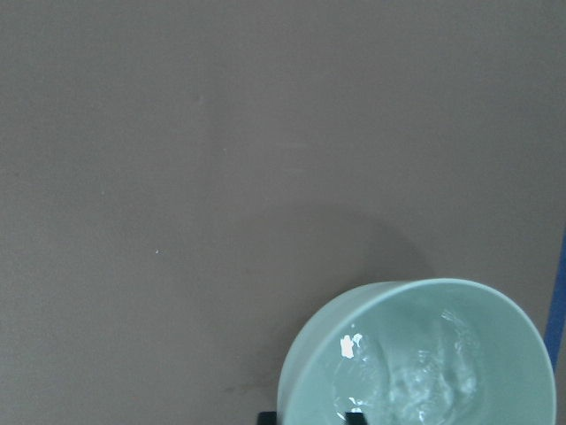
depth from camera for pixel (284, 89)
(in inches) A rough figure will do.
approximately 8 inches
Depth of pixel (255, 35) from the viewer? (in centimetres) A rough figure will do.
approximately 19 centimetres
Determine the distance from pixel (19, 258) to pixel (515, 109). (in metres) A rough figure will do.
approximately 0.25 metres
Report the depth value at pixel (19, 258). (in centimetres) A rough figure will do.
approximately 19 centimetres
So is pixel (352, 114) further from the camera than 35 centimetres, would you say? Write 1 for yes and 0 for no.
0
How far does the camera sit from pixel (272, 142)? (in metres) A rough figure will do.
approximately 0.19 metres
